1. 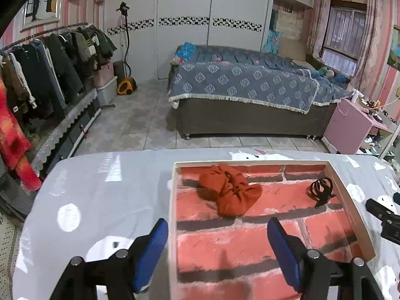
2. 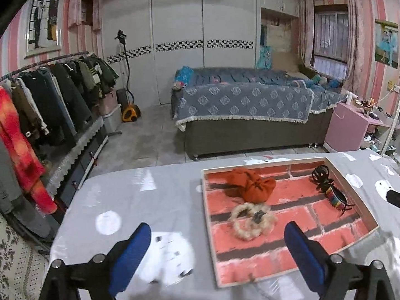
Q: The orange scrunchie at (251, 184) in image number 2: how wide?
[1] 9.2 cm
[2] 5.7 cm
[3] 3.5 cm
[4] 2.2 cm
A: [1]
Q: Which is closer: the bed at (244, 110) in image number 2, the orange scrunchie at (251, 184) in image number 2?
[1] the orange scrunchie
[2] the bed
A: [1]
